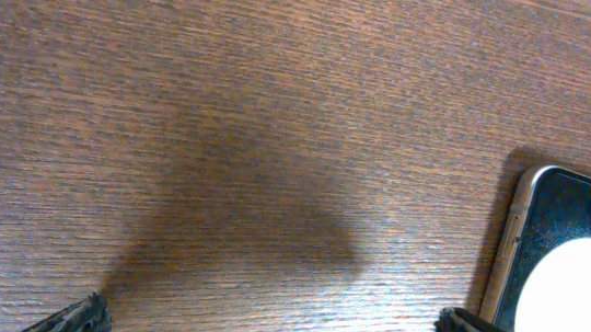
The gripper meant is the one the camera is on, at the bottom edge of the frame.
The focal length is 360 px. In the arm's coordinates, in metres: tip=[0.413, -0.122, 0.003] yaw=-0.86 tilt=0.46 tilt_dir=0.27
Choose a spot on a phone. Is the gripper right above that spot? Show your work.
Phone: pixel (556, 295)
Spot straight below the gripper: (265, 305)
Offset right in the image ≈ 0.110 m
Offset up in the image ≈ -0.002 m
Image right, in the arm's axes = (cos(yaw), sin(yaw)) = (cos(-0.86), sin(-0.86)) = (0.652, -0.758)
Image up, in the arm's axes = (-sin(yaw), cos(yaw)) = (0.758, 0.652)
Move = offset right · image right + offset up · image up = 0.110 · (0.652, -0.758) + (-0.002) · (0.758, 0.652) = (0.070, -0.085) m
Target = tip + move = (0.413, -0.122) + (0.070, -0.085) = (0.483, -0.207) m
Length of the move = √(0.070² + (-0.085)²) = 0.110 m
Lined up (within 0.02 m)? 0.110 ≥ 0.02, so no
